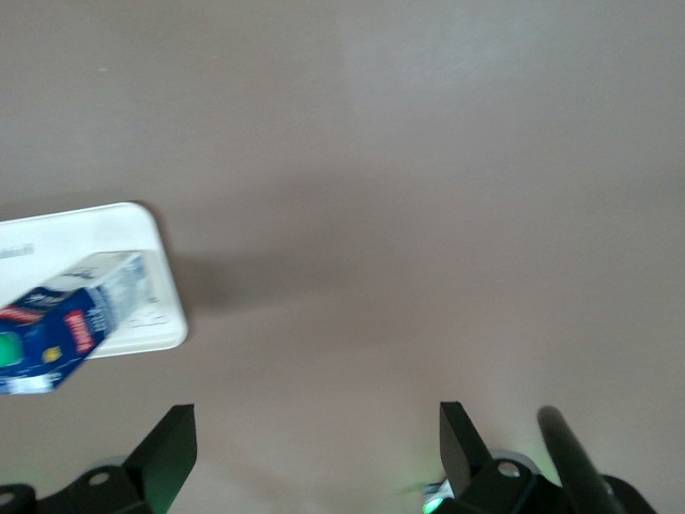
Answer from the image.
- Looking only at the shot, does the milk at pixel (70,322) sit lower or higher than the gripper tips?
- higher
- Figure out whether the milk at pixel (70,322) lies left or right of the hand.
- left
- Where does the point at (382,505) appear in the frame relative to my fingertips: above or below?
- below
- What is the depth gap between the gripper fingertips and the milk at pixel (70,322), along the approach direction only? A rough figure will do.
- 10 inches
